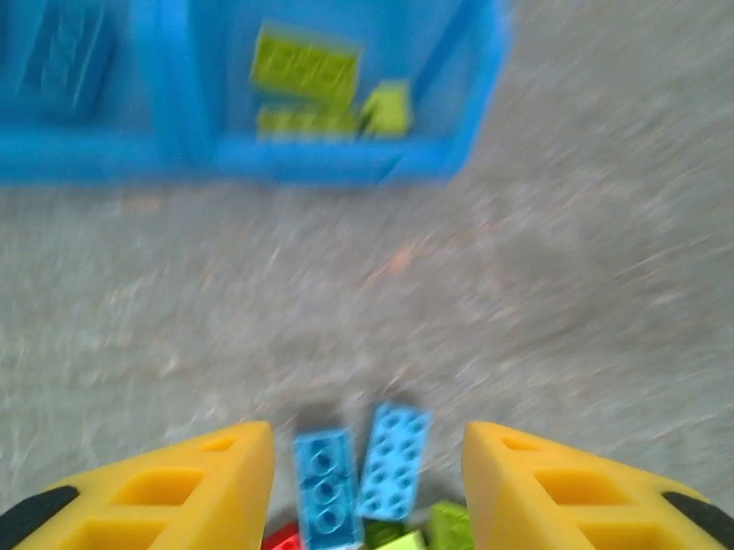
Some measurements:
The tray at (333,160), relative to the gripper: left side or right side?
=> Left.
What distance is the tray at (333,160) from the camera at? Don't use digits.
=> Two hundred forty-eight millimetres.
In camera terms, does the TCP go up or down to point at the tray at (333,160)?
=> Up.
